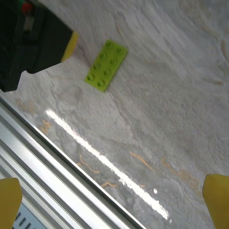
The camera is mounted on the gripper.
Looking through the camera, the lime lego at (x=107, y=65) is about 241 millimeters away.
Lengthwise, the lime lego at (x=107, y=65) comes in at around 63 millimeters.
